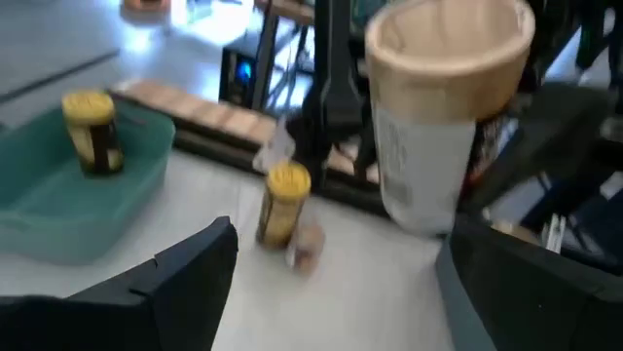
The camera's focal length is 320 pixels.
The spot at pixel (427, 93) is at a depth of 0.117 m.
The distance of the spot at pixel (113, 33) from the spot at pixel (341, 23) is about 3.088 m.
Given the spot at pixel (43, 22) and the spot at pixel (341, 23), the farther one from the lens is the spot at pixel (43, 22).
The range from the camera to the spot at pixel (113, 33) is 2.701 m.
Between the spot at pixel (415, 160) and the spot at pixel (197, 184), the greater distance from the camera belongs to the spot at pixel (197, 184).
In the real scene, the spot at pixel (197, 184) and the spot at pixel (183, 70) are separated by 2.402 m, point to point.
